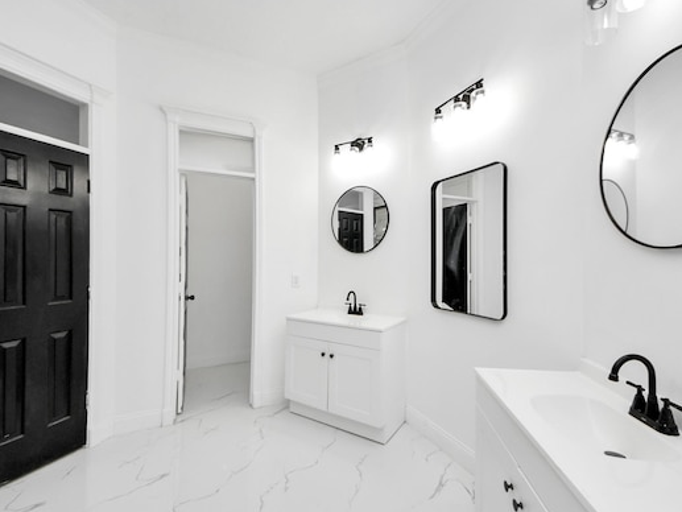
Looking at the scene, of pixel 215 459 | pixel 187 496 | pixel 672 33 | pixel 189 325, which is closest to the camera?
pixel 672 33

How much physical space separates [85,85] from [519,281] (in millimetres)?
3046

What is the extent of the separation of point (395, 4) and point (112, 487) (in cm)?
346

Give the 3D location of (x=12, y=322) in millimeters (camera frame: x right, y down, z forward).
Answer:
(-1907, 387, 2084)

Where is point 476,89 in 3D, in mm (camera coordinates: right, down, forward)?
(797, -975, 2039)

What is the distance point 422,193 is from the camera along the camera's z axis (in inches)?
104

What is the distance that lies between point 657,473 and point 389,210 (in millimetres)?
2292

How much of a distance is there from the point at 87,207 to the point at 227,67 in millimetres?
1578

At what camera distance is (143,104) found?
2.70 m

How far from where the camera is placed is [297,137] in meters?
3.27

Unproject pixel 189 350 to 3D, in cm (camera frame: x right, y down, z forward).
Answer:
(-174, 109, 409)

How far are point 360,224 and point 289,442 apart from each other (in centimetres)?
177

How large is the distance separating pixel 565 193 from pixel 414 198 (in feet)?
4.09

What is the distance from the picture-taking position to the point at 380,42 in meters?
2.81

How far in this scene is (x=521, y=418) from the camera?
3.50 feet

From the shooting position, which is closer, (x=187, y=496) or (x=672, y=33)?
(x=672, y=33)

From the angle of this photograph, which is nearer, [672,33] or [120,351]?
[672,33]

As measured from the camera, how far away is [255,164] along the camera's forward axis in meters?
3.08

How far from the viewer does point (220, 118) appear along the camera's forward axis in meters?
2.96

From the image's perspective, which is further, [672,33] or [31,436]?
[31,436]

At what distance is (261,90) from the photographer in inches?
123

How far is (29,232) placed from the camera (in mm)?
2171

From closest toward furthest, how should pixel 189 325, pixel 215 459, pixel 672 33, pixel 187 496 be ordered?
pixel 672 33, pixel 187 496, pixel 215 459, pixel 189 325
